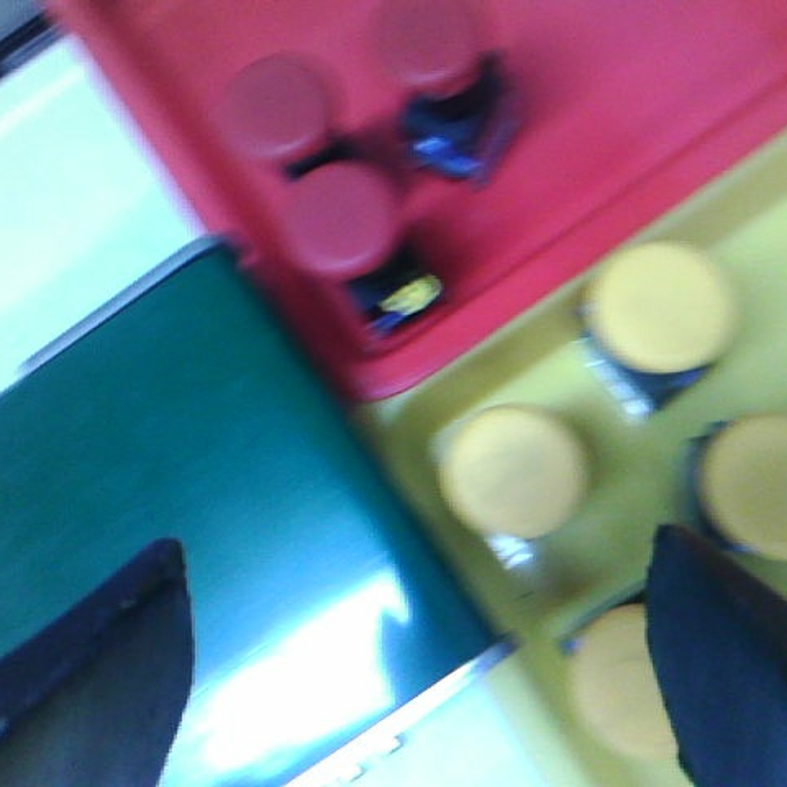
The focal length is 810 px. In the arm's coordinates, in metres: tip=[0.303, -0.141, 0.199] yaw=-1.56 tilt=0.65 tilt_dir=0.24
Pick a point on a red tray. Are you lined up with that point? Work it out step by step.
Red tray: pixel (650, 94)
Going straight down, the gripper lands at: (520, 595)
Error right in the image ≈ 0.061 m
Error up in the image ≈ 0.187 m
Image right, in the arm's axes = (cos(yaw), sin(yaw)) = (cos(-1.56), sin(-1.56)) = (0.011, -1.000)
Image up, in the arm's axes = (-sin(yaw), cos(yaw)) = (1.000, 0.011)
Move = error right · image right + error up · image up = 0.061 · (0.011, -1.000) + 0.187 · (1.000, 0.011) = (0.188, -0.059) m
Goal = tip + move = (0.303, -0.141) + (0.188, -0.059) = (0.491, -0.200) m
Length of the move = √(0.188² + (-0.059)²) = 0.197 m
Lined up (within 0.02 m)? 0.197 ≥ 0.02, so no
